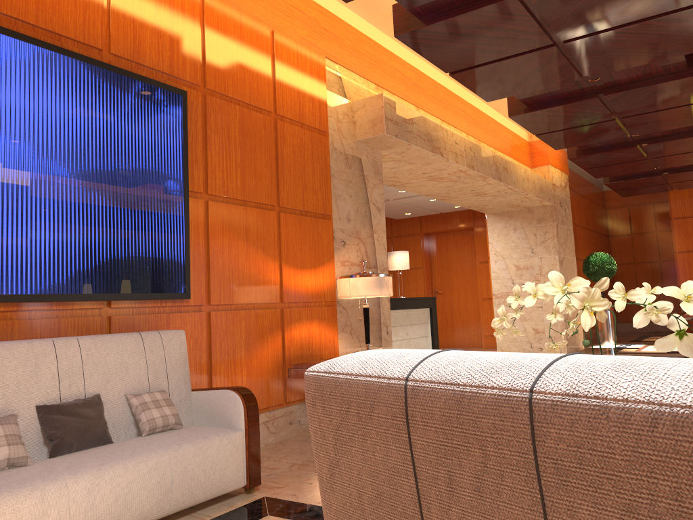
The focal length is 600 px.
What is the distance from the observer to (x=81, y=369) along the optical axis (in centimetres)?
309

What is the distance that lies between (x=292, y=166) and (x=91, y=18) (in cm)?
201

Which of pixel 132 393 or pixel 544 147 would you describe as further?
pixel 544 147

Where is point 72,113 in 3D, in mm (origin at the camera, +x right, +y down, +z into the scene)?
(-1584, -707, 3461)

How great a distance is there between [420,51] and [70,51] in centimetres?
304

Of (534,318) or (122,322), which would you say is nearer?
(122,322)

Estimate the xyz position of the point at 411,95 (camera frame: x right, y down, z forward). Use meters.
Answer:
(0.80, -1.74, 7.39)

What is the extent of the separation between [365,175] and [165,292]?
116 inches

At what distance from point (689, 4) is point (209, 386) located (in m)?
4.72

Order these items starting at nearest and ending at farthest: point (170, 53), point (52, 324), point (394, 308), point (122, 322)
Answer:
point (52, 324)
point (122, 322)
point (170, 53)
point (394, 308)

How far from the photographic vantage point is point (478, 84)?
6312 mm

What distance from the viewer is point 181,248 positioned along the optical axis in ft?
13.2

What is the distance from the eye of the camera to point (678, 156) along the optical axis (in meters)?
10.1

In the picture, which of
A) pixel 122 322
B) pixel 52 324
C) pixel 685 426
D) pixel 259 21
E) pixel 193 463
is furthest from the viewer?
pixel 259 21

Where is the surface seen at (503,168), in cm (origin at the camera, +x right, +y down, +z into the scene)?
(233, -101, 893)

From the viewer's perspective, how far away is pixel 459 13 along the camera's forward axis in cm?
476

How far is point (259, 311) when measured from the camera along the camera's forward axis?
184 inches

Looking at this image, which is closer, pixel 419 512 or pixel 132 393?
pixel 419 512

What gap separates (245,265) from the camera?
15.1ft

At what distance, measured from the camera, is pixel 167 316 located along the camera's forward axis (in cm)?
393

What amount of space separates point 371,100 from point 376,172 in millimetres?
793

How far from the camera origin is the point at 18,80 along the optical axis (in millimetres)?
3222

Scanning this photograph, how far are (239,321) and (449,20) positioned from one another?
2.91 m
